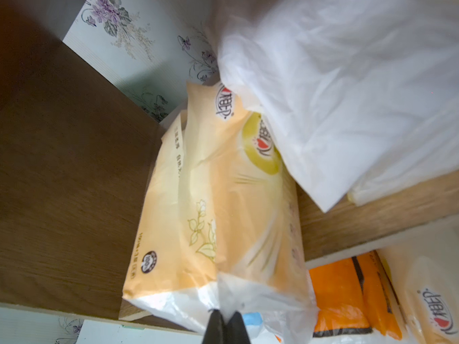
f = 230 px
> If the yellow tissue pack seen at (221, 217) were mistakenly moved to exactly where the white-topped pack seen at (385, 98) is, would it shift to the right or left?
right
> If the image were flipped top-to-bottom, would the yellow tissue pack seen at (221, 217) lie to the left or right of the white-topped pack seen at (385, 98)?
left
